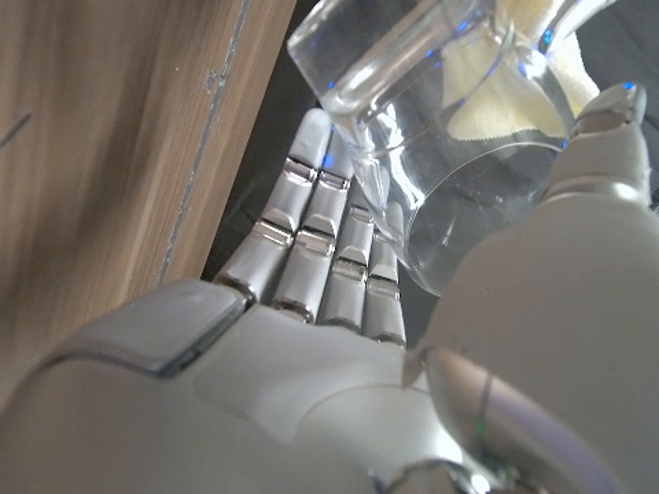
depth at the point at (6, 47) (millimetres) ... 87
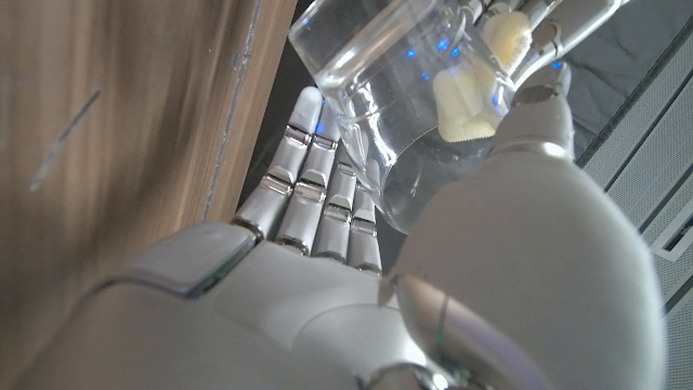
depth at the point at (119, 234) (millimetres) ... 131
